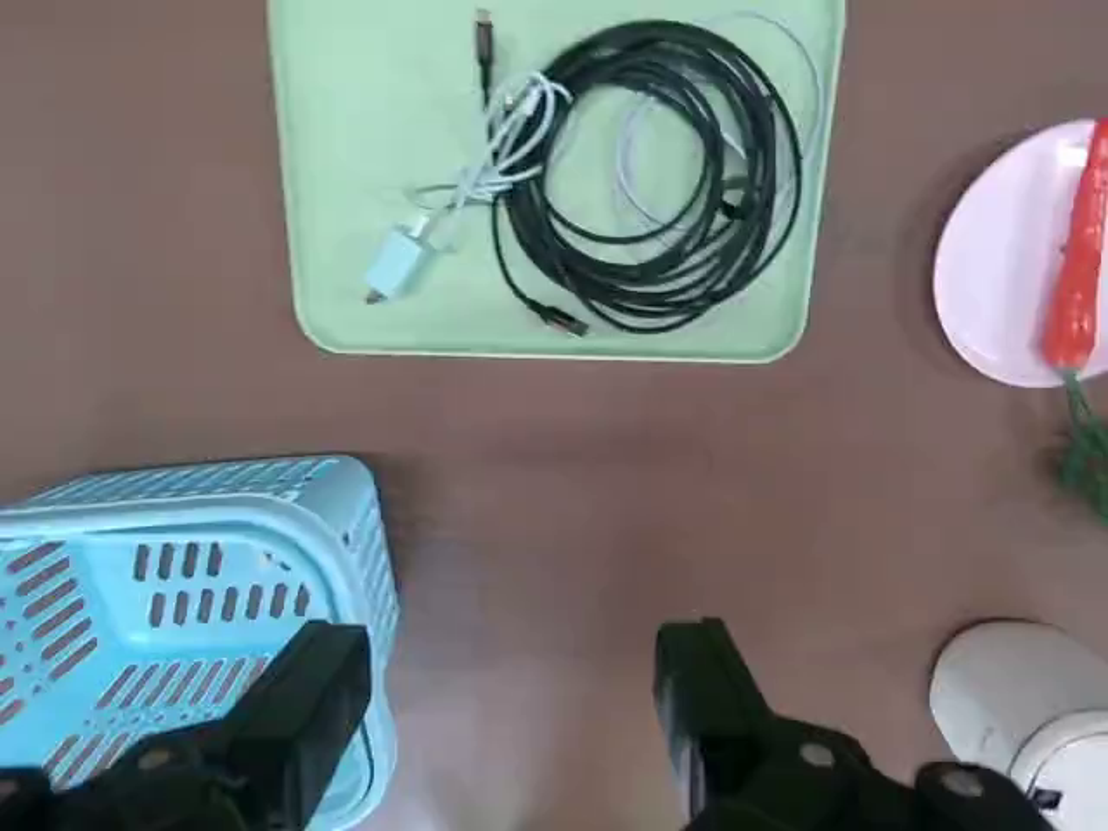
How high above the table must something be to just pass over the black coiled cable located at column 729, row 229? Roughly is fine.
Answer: Roughly 1 in
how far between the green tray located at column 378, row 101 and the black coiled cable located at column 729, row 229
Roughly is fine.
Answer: Roughly 10 in
